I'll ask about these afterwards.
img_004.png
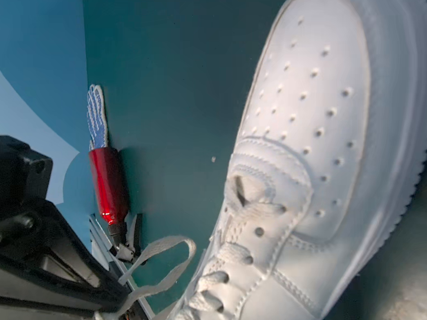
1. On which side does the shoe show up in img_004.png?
right
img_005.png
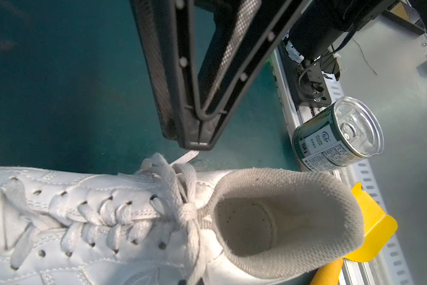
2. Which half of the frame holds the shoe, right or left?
left
